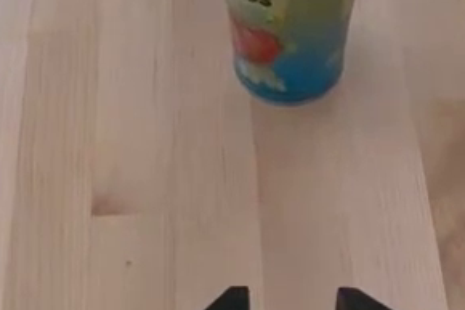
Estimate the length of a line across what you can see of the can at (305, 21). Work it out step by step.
Actual size ≈ 5.9 cm
Opposite edges: (230, 21), (348, 21)
Size in the image = 348 - 230 = 118 px
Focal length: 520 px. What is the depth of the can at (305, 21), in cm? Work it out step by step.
Depth = focal length * actual size / size in the image = 520 * 5.9 / 118 = 26.0 cm
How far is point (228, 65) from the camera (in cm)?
31.9
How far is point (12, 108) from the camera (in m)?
0.318
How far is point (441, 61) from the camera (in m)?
0.311
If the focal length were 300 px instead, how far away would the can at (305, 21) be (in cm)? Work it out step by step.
Depth = focal length * actual size / size in the image = 300 * 5.9 / 118 = 15.0 cm
